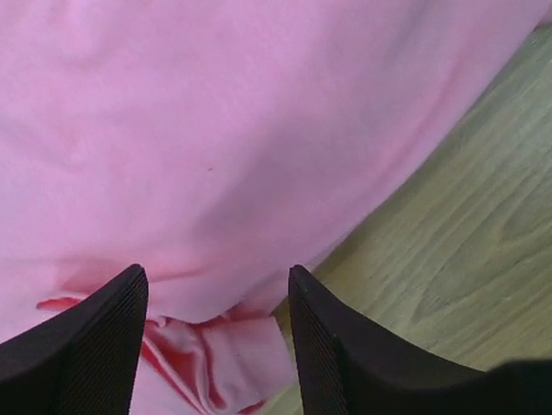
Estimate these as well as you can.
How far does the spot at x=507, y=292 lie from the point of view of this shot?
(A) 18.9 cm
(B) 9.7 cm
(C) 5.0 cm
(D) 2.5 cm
(A) 18.9 cm
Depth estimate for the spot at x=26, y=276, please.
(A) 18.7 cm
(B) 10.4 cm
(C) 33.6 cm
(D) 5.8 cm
(A) 18.7 cm
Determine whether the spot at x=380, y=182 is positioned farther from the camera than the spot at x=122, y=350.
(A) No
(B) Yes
(B) Yes
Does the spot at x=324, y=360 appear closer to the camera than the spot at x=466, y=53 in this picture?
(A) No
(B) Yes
(B) Yes
